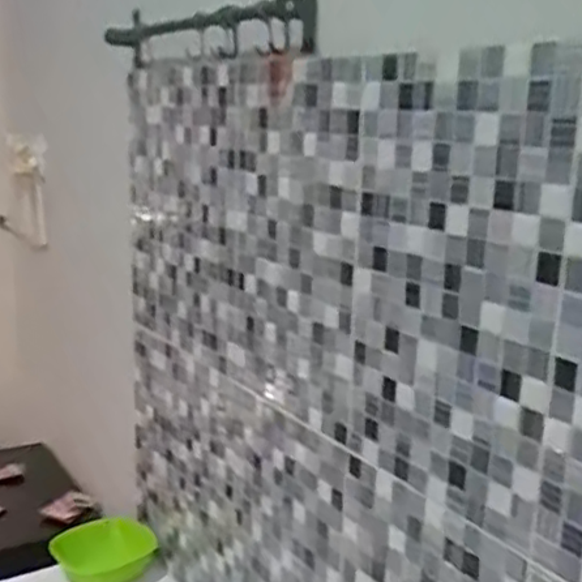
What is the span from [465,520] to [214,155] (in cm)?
52.5

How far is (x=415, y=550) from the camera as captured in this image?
2.429ft

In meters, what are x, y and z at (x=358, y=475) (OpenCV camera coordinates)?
(0.068, 0.188, 0.803)

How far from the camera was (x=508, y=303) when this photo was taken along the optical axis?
0.615 m

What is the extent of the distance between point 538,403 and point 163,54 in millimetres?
653

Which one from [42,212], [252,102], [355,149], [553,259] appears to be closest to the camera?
[553,259]

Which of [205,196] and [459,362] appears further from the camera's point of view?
[205,196]

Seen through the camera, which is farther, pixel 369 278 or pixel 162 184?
pixel 162 184

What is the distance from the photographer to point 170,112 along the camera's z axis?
103.8 cm

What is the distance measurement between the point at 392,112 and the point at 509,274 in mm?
184

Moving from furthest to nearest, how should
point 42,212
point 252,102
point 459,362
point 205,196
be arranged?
point 42,212 > point 205,196 > point 252,102 > point 459,362

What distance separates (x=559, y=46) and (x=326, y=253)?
1.056 ft

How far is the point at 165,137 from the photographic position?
1.066 m

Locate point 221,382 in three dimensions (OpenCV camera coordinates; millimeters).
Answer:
(-93, 122, 1053)

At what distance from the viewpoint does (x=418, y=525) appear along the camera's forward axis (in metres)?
0.736

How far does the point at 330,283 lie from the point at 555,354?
0.927 ft

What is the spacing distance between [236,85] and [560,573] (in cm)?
60.7

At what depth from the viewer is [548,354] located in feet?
1.912

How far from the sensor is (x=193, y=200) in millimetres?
1034

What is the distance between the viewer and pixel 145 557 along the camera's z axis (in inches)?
49.24

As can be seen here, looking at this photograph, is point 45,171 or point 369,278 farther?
point 45,171

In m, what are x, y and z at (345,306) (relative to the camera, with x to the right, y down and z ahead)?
(0.054, 0.015, 0.800)

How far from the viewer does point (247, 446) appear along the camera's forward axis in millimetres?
1000
